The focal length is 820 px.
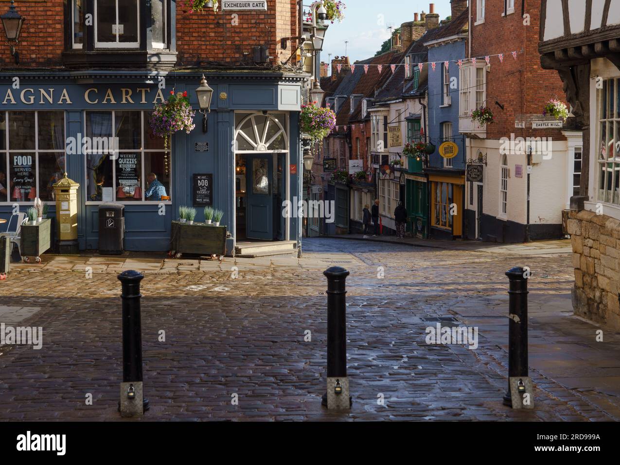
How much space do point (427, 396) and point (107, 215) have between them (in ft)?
38.1

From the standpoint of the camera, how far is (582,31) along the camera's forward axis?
10382 mm

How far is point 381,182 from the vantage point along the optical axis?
4282cm

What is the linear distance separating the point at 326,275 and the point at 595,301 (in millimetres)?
5508

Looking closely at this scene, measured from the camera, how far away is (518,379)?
647cm

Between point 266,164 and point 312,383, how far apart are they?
12.5 metres

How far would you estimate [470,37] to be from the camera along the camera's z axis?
101 ft

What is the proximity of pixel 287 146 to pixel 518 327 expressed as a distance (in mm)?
12594

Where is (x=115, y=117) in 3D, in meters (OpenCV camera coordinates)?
(-4.15, -2.45, 17.48)

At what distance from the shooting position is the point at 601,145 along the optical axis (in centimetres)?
1079

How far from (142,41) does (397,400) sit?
1233 cm

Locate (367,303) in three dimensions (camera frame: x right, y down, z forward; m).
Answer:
(0.86, 1.05, 12.13)

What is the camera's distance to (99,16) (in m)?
17.0

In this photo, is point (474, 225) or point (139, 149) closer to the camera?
point (139, 149)

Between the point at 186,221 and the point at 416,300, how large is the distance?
251 inches

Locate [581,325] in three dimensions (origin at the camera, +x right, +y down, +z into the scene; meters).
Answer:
(3.39, 1.16, 10.24)

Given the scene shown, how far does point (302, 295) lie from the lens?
12797 millimetres

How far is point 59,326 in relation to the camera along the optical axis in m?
10.1

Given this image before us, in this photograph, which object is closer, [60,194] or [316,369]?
[316,369]

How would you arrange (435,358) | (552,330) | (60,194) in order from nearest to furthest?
(435,358) → (552,330) → (60,194)

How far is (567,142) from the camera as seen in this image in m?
24.8

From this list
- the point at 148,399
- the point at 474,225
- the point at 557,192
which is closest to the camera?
the point at 148,399

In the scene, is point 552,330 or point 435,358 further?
point 552,330
